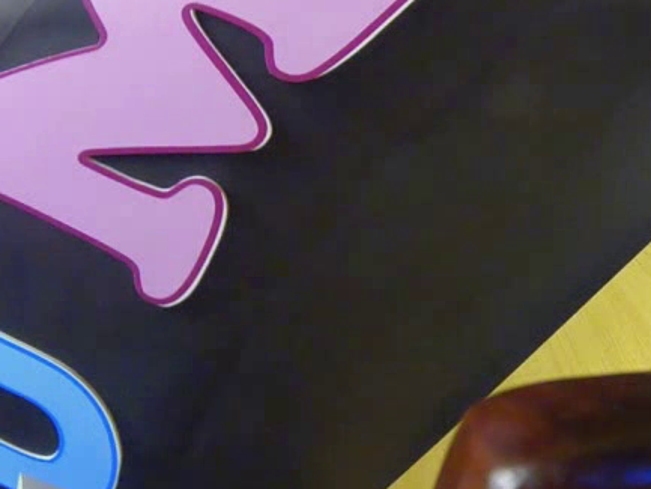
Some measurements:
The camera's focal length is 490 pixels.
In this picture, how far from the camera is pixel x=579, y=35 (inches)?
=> 12.4
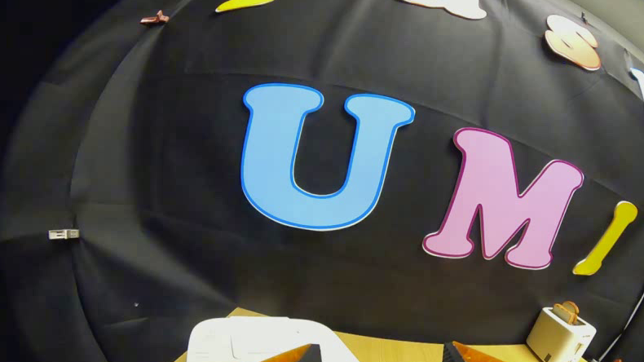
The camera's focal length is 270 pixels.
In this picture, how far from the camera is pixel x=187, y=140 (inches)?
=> 21.8
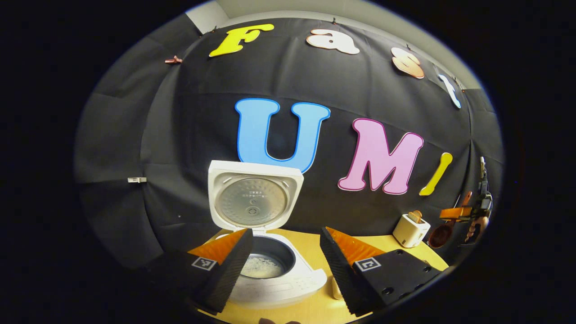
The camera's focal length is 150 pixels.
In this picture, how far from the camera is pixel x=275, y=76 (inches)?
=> 17.5
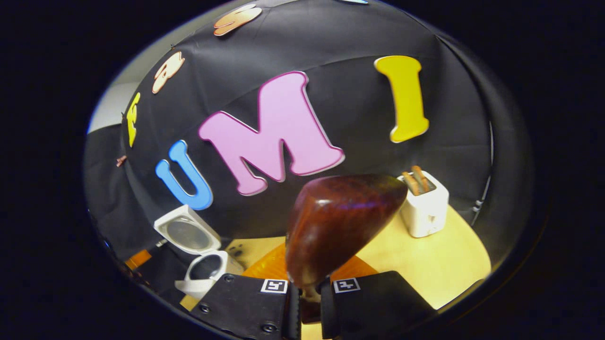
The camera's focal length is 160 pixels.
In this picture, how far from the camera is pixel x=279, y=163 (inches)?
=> 16.2
